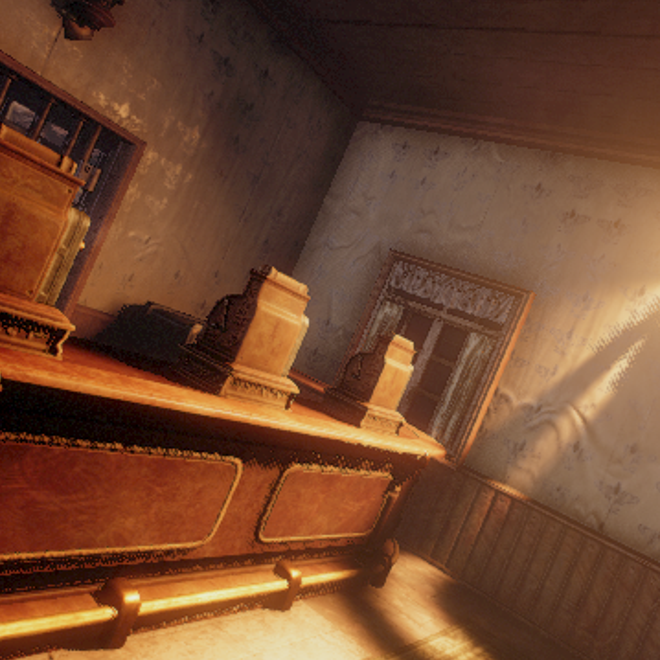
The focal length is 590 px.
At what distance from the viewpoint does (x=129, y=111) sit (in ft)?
16.0

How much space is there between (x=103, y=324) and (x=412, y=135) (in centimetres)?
350

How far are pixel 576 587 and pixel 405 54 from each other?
461 centimetres

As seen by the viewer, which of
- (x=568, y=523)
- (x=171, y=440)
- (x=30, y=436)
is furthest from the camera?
(x=568, y=523)

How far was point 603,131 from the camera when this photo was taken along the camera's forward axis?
483 centimetres

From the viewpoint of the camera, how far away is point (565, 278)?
479cm

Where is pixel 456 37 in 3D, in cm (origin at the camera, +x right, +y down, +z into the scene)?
(102, -226, 462)

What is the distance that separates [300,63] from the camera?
5877mm

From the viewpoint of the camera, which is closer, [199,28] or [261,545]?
[261,545]

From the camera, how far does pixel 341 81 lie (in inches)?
245

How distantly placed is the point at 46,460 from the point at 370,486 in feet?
6.47

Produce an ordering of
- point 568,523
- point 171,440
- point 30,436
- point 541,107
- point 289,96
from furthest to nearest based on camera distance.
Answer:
point 289,96 > point 541,107 > point 568,523 > point 171,440 > point 30,436

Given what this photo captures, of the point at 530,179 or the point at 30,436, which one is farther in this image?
the point at 530,179

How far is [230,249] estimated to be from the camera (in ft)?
19.5

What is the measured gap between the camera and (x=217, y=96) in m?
5.37

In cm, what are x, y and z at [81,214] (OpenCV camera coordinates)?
(-79, -37, 209)

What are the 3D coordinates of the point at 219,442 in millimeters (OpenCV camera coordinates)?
(-444, 477, 2527)

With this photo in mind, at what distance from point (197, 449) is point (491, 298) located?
11.3ft

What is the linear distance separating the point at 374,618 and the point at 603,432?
2262 millimetres

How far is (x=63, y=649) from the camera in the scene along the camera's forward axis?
7.21 feet

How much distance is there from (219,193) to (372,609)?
3.86 m

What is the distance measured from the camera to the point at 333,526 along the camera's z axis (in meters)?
3.34

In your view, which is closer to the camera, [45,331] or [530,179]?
[45,331]
